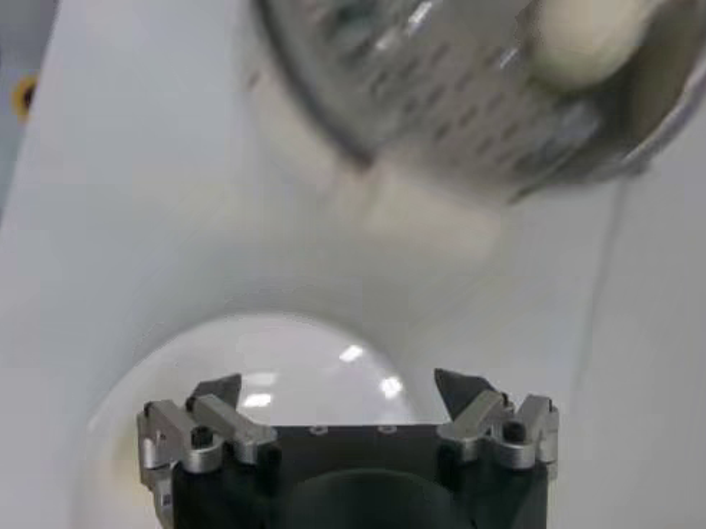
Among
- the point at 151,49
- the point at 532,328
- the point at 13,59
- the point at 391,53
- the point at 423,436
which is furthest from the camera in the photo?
the point at 13,59

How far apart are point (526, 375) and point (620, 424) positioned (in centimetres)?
13.6

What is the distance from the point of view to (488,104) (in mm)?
336

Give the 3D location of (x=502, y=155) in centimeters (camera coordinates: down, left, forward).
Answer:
(-7.6, -10.4, 34.2)

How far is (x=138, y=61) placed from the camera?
392 mm

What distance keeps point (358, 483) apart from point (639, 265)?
53.8 centimetres

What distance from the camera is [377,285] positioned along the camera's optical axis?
465 mm

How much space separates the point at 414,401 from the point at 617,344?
254 millimetres

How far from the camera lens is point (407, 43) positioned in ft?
1.025

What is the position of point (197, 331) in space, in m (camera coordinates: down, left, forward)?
(0.055, 0.129, 0.384)

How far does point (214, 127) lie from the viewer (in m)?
0.413

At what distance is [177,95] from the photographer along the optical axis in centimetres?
40.3

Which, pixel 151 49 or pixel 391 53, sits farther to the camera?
pixel 151 49

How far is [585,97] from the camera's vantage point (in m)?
0.355

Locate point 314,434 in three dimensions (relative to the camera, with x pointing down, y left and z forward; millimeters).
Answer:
(58, 13, 159)

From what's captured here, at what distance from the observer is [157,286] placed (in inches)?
15.67

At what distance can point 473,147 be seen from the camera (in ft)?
1.096

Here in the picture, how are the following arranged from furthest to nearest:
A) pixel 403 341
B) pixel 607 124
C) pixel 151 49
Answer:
pixel 403 341 > pixel 151 49 > pixel 607 124

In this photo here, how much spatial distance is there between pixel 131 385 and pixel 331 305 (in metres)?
0.187

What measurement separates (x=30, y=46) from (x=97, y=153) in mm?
602

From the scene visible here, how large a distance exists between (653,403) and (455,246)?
449 mm

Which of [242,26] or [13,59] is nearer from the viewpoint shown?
[242,26]
